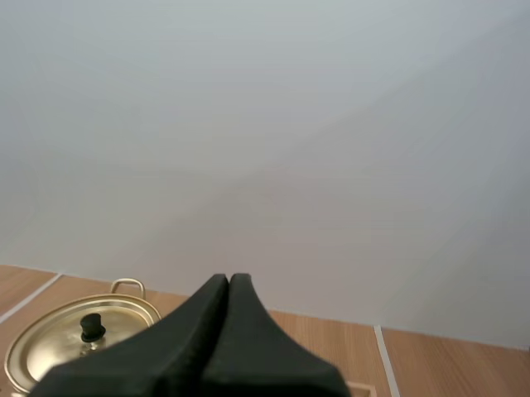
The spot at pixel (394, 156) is 30.6 centimetres above the table.
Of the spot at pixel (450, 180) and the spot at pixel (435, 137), the spot at pixel (435, 137) is higher.
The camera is 38.9 centimetres above the table.
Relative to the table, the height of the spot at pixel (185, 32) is 44.6 centimetres.
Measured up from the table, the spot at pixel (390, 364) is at 0.0 centimetres.
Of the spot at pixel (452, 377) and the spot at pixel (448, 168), the spot at pixel (452, 377) is lower.
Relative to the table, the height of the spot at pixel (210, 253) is 9.8 centimetres.
